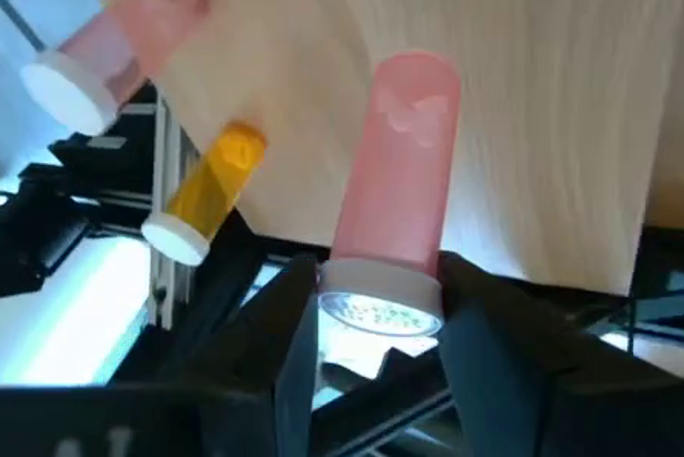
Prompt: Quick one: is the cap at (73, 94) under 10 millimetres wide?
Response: No.

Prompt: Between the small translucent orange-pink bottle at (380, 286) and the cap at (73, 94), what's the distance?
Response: 102 millimetres.

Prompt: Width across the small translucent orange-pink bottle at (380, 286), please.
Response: 22 millimetres.

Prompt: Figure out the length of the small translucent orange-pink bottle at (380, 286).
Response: 65 millimetres.

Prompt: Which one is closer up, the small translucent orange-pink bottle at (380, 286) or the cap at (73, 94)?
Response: The small translucent orange-pink bottle.

